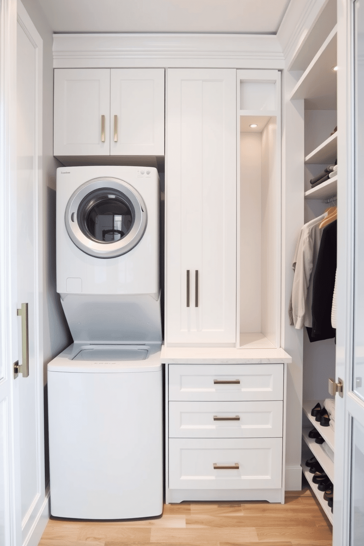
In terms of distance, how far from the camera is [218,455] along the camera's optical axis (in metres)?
1.99

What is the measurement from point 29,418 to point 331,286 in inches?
62.3

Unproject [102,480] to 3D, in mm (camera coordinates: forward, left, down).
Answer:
(1869, 404, 1053)

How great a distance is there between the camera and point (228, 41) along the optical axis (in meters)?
2.09

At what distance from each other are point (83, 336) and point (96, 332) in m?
0.08

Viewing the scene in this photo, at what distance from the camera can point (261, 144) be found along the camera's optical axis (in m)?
2.51

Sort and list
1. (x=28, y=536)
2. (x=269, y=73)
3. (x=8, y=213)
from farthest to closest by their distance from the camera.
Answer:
(x=269, y=73) > (x=28, y=536) > (x=8, y=213)

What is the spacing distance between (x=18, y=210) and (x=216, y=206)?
106 centimetres

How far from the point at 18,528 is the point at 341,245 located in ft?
5.44

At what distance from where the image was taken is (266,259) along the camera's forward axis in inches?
93.0

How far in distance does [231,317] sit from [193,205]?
0.69m

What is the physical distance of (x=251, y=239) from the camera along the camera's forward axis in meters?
2.54

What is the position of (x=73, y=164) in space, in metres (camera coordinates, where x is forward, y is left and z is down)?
(2.34, 0.69, -0.69)

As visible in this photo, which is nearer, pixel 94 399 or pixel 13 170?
pixel 13 170

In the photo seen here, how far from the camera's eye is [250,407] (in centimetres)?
199

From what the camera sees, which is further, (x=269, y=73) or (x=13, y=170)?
(x=269, y=73)

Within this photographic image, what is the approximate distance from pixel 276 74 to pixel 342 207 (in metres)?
1.27

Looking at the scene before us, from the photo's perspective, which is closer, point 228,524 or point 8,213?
point 8,213

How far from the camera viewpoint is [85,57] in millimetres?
2094

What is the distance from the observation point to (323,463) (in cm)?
189

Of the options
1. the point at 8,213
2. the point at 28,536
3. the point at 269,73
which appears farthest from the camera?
the point at 269,73

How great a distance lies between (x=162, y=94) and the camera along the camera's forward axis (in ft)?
6.93

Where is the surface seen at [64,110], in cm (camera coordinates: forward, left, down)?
(210, 67, -93)
